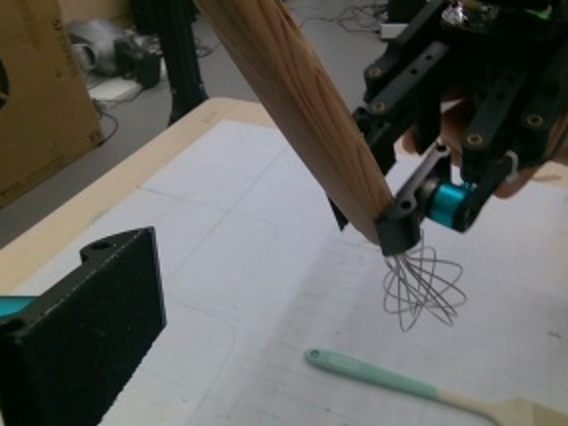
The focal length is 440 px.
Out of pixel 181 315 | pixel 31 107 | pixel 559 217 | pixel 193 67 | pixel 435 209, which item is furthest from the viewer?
pixel 31 107

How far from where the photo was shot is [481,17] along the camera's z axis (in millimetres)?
176

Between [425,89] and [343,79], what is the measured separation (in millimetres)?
2220

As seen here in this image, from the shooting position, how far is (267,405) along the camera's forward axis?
32.7 centimetres

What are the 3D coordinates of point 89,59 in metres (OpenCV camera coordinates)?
(-0.956, -0.761, 2.258)

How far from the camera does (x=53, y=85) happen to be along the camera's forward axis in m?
1.65

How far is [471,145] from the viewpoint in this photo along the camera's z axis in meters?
0.15

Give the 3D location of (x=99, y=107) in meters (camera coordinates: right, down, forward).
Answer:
(-0.871, -0.502, 2.162)

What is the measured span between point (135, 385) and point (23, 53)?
1546 mm

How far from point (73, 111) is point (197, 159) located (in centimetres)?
137.9

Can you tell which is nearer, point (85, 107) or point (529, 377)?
point (529, 377)

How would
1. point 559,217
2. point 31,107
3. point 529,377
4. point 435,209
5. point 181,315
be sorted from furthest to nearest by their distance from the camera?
1. point 31,107
2. point 559,217
3. point 181,315
4. point 529,377
5. point 435,209

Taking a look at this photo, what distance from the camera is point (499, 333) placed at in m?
0.36

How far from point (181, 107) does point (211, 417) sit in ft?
4.29

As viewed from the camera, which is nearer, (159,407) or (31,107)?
(159,407)

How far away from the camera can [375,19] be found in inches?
121.41

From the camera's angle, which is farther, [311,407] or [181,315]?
[181,315]

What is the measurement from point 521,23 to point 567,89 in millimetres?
33

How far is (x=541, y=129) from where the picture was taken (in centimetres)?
14.6

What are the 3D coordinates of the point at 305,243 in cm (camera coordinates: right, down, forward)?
(2.3, 3.2, 46.0)

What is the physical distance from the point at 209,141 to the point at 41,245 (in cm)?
25.2

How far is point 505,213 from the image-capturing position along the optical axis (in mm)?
478

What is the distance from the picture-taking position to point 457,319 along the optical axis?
0.37 meters
